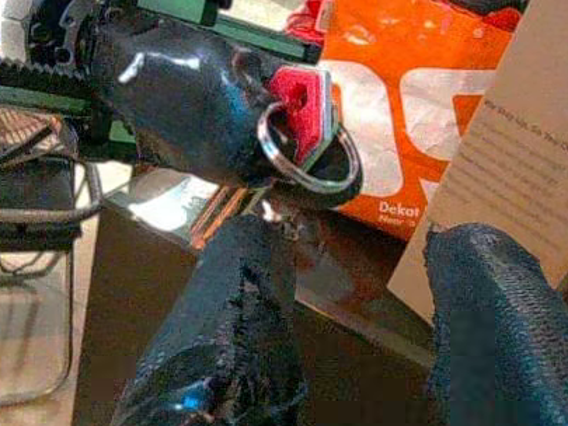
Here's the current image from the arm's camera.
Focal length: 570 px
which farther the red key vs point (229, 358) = the red key
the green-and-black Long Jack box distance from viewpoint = not visible
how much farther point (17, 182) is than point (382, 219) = 162 mm
